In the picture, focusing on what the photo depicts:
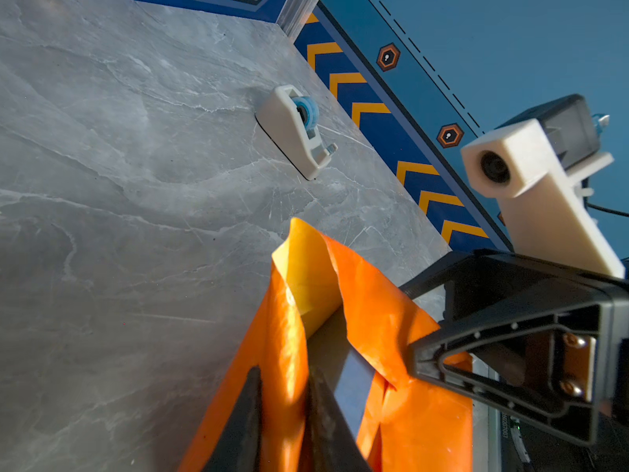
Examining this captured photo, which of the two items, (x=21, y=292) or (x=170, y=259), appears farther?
(x=170, y=259)

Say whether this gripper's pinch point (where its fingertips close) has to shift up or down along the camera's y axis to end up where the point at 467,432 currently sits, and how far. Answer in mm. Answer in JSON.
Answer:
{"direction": "down", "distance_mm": 36}

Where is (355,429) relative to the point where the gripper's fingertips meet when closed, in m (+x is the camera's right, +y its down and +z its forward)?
(0.027, 0.021, 0.013)

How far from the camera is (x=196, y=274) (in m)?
0.215

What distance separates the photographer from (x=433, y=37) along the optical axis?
0.521 m

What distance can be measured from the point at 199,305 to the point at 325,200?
0.227 m

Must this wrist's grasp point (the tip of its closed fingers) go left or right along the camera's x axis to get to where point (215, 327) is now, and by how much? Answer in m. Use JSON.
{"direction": "left", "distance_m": 0.070}

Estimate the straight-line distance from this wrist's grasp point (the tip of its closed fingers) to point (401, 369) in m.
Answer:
0.066

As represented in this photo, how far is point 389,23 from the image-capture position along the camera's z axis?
1.764 ft

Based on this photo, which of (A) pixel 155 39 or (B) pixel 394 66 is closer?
(A) pixel 155 39

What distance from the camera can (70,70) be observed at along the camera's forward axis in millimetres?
216

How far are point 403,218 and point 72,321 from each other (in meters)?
0.483

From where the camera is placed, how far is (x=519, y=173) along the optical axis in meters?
0.143

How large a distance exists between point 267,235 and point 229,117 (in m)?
0.158

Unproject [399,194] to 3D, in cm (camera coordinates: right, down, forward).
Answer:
(16.6, -7.8, 54.9)

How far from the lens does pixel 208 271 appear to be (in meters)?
0.223

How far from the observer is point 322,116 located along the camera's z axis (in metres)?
0.489

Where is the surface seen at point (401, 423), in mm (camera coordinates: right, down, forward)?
(37, 77, 122)

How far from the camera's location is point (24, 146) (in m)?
0.170

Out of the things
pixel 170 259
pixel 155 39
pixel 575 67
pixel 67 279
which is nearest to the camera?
pixel 67 279

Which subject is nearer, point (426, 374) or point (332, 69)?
point (426, 374)

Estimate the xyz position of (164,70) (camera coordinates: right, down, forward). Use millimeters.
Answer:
(-176, -180, 288)

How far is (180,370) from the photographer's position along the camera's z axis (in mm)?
179

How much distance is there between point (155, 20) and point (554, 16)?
1.979 feet

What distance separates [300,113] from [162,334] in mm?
289

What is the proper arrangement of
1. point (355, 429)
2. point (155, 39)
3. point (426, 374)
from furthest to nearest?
1. point (155, 39)
2. point (426, 374)
3. point (355, 429)

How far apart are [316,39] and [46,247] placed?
64.1 cm
